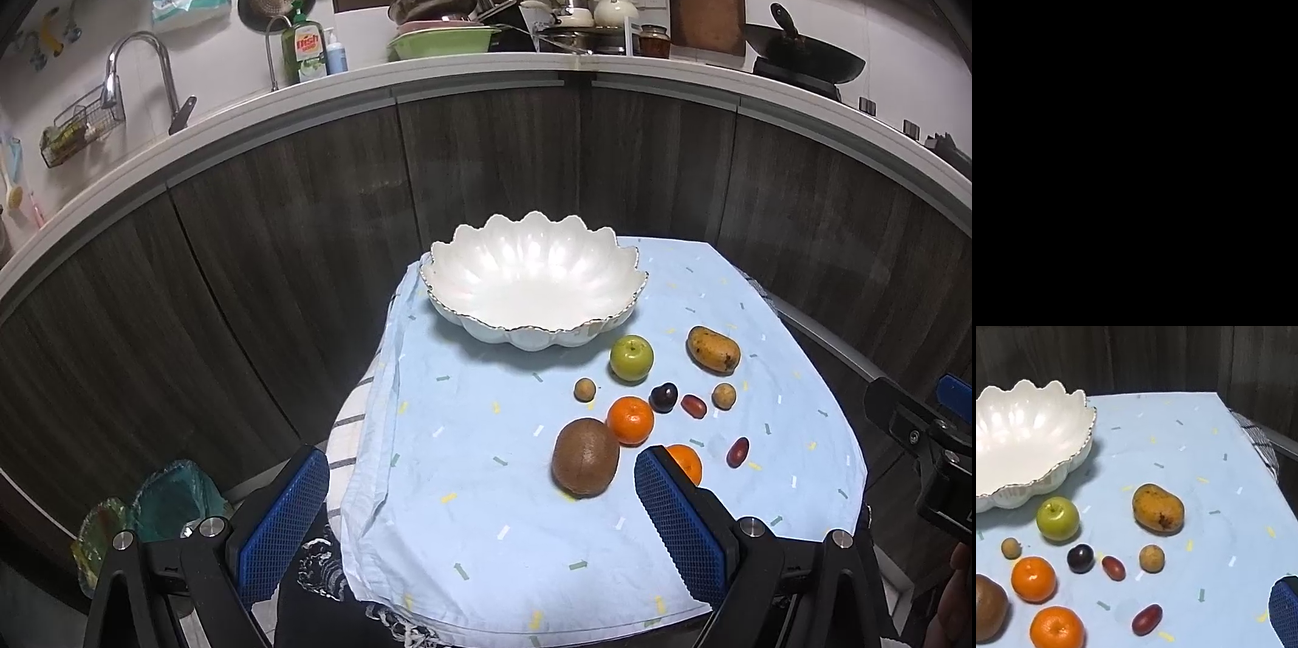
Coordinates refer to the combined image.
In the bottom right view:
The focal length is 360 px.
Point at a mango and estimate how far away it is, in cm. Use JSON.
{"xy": [1158, 507], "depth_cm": 38.1}
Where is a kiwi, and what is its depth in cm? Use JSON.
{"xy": [988, 606], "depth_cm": 29.1}
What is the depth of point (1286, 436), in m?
0.593
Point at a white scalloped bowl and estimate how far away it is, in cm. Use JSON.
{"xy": [999, 447], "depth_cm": 55.3}
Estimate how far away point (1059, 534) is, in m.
0.382
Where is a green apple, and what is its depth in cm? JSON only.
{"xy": [1058, 518], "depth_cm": 38.0}
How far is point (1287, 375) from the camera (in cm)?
53.3
